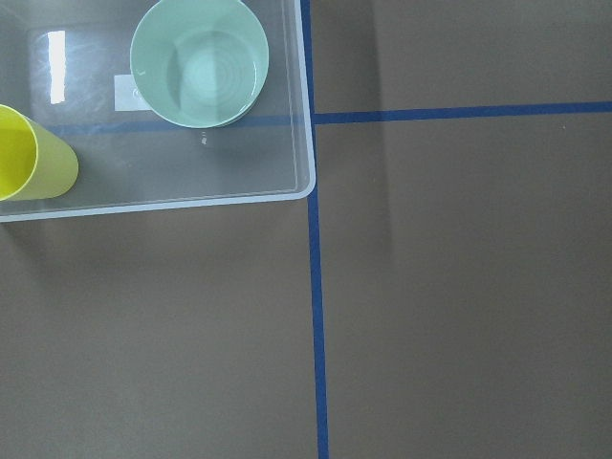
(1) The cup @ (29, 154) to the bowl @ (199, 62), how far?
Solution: 0.183 meters
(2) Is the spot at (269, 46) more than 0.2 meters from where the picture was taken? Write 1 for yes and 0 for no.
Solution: 1
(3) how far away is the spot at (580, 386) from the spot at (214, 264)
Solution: 0.369 meters
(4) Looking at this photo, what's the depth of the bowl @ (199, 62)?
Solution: 0.427 meters
